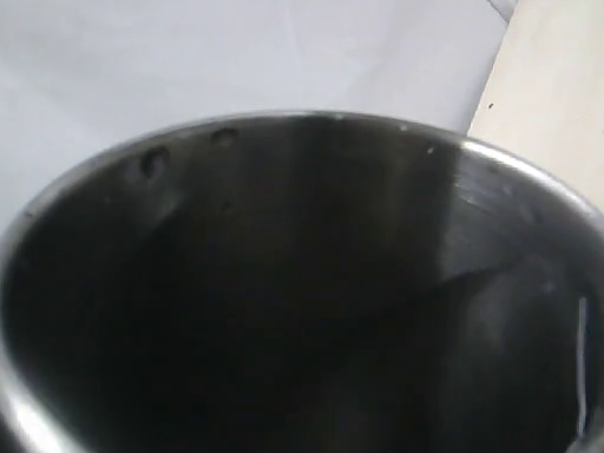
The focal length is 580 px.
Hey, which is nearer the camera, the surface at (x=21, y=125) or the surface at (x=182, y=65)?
the surface at (x=21, y=125)
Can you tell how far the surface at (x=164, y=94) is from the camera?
45.8 cm
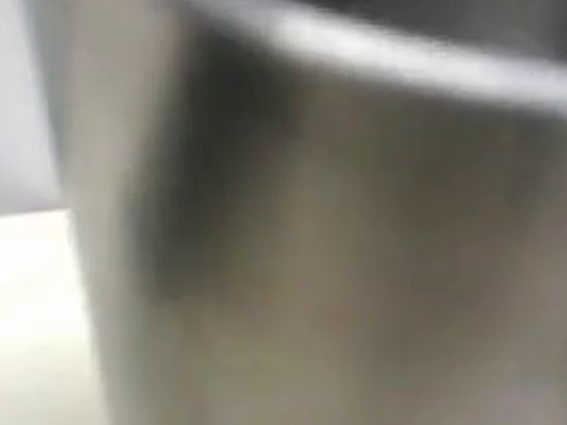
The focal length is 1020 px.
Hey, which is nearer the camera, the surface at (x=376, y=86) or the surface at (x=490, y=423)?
the surface at (x=376, y=86)
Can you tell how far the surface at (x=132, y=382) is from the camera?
10.3 cm
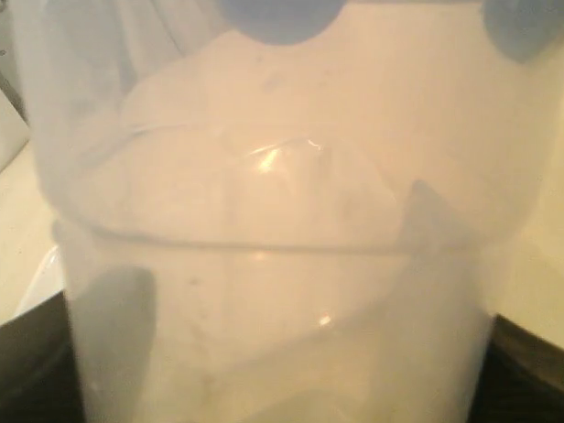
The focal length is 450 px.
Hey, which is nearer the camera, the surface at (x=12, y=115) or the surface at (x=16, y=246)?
the surface at (x=16, y=246)
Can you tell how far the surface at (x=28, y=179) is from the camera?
57.1 cm
